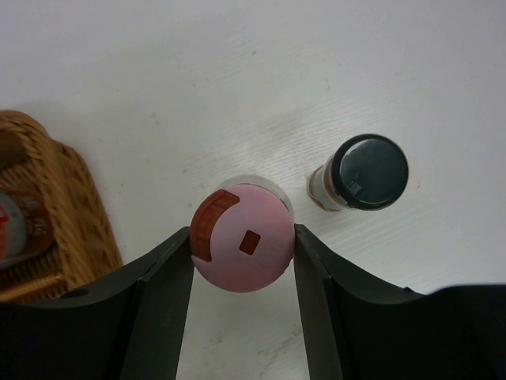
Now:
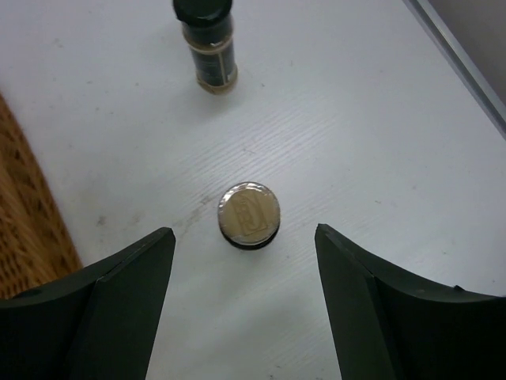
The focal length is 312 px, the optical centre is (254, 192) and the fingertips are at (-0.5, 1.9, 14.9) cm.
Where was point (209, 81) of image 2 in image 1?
[326, 205]
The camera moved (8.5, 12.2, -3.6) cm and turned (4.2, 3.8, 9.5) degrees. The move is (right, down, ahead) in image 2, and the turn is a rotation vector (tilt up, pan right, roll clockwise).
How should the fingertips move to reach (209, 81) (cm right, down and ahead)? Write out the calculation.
In image 1: (326, 205)
Lens distortion: small
Without the rotation = (326, 205) rotated by (-4.2, -3.8, -9.5) degrees = (308, 217)
Parallax in y = 217 − 81 = 136 px
Pixels from centre = 217 − 192 = 25 px
Depth = (focal length × move down − pixels from centre × move ahead) / parallax = (312 × 12.2 − 25 × (-3.6)) / 136 = (3806.4 − (-90)) / 136 = 3896.4 / 136 = 28.7 cm
Right of the camera = (x − centre x) × depth / focal length = (209 − 254) × 28.7 / 312 = -4.1 cm
Down from the camera = (y − centre y) × depth / focal length = (81 − 192) × 28.7 / 312 = -10.2 cm
Offset = (right, down, depth) − fingertips = (-4.1, -10.2, 28.7) − (-0.5, 1.9, 14.9) = (-3.6, -12.1, 13.8) cm
If I closed now, would that point be between the fingertips? no
